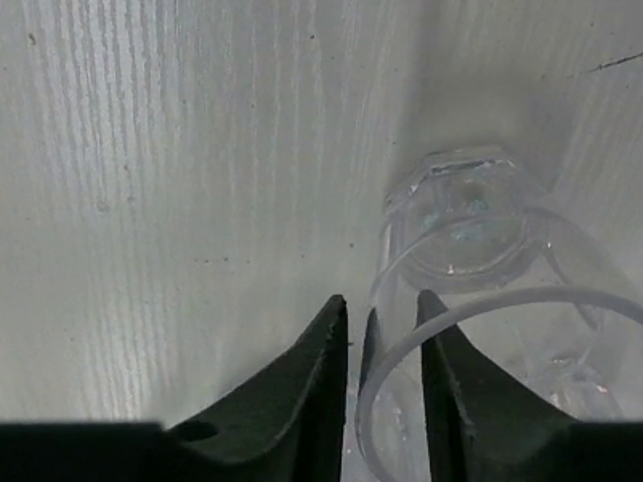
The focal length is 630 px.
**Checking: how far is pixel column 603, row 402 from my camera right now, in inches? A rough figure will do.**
8 inches

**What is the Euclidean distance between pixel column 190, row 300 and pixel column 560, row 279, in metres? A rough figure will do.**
0.11 metres

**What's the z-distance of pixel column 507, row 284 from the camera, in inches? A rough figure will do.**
7 inches

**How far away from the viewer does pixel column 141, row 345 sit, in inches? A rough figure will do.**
8 inches

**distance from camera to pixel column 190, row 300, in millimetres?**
195 millimetres

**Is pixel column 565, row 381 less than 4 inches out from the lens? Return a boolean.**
false

